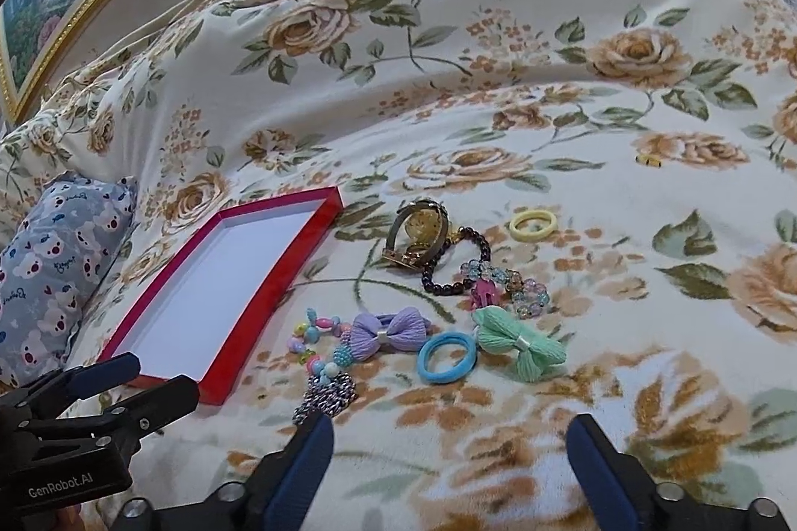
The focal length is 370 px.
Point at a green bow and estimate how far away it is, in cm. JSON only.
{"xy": [501, 332], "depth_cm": 17.9}
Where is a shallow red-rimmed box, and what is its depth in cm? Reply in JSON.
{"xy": [140, 327], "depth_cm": 32.3}
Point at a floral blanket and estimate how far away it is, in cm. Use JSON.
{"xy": [619, 77], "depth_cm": 47.7}
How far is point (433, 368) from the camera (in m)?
0.207
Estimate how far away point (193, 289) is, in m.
0.365
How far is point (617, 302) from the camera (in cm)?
21.1
